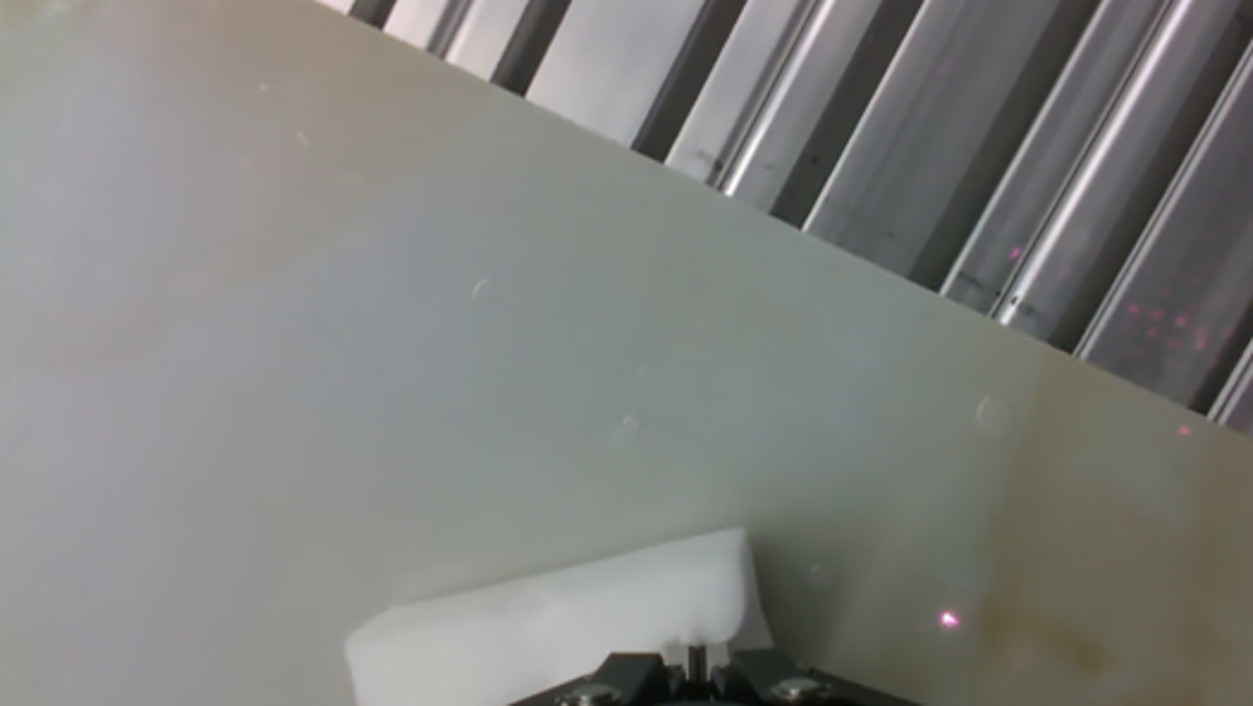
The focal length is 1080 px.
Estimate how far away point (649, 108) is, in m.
0.279
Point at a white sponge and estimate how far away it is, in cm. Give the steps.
Pixel: (455, 654)
Edges: (355, 684), (756, 591)
Size in the image = √((756 − 355)² + (684 − 591)²) = 412 px
Actual size ≈ 10.1 cm
Depth = focal length × actual size ÷ size in the image = 1080 × 10.1 ÷ 412 = 26.5 cm
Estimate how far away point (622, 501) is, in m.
0.287
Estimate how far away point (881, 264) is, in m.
0.281
